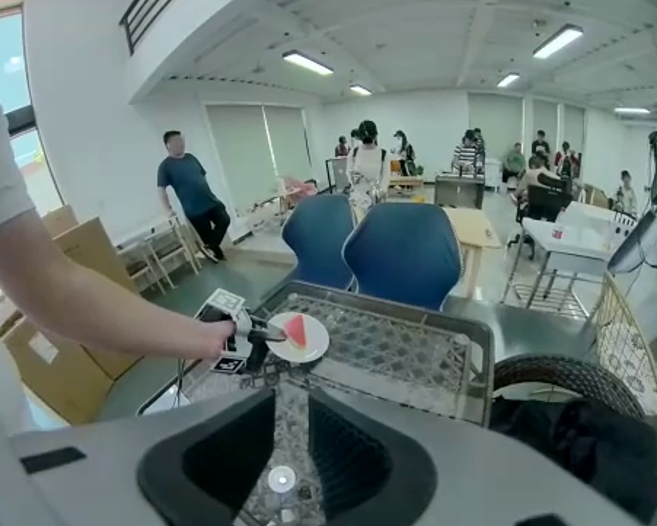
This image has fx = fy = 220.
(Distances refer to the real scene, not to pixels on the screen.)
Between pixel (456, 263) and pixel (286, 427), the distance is 73.3 centimeters.
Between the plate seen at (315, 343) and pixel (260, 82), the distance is 541.7 centimeters.
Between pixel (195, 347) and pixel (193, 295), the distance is 214.6 centimeters.
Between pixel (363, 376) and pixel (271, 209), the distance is 459.9 centimeters.
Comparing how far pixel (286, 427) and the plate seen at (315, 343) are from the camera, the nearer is pixel (286, 427).
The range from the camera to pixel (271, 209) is 461.3 centimeters.
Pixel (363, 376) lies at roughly 43.0 centimeters from the camera.
